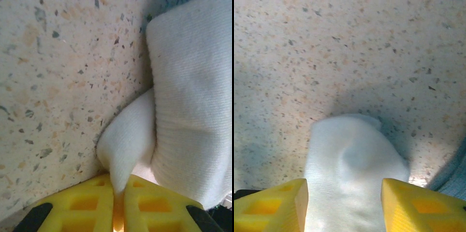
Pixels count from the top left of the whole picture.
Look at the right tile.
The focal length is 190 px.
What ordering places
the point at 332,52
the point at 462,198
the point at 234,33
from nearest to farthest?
the point at 462,198, the point at 332,52, the point at 234,33

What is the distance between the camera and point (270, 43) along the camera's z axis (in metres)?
0.157

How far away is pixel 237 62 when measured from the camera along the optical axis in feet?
0.577

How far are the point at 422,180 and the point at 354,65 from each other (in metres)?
0.089

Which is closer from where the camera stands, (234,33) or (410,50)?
(410,50)

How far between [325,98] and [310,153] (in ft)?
0.140

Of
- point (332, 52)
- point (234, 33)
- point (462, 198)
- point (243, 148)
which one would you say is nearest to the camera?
point (462, 198)

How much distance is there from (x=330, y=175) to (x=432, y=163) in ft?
0.221

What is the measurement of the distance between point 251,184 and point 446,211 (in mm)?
200

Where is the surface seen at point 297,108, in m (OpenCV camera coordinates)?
(-0.044, -0.006, 0.157)

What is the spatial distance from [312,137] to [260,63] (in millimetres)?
85

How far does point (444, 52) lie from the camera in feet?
0.356

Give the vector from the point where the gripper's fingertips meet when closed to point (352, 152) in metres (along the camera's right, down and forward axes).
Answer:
(0.004, -0.011, 0.033)

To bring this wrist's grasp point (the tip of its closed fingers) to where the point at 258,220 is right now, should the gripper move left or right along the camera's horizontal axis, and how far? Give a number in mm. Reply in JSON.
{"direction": "left", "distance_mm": 25}

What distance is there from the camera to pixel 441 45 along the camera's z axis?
0.108 m

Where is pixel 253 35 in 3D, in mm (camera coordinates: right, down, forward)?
(-85, -71, 162)

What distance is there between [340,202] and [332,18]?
131mm

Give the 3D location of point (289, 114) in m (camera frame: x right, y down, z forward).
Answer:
(-0.053, -0.001, 0.162)

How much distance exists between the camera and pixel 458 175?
11.0 centimetres

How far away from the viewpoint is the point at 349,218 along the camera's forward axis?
0.137 m

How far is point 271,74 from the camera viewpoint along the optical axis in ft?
0.531

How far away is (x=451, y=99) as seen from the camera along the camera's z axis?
0.111 meters

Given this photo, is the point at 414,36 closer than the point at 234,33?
Yes

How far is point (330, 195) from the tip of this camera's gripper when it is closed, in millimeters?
49

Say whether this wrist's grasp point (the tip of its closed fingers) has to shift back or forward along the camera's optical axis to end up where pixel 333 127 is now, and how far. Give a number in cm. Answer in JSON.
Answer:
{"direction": "forward", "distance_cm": 3.9}

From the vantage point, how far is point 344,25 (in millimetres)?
129

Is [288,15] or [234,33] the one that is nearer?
[288,15]
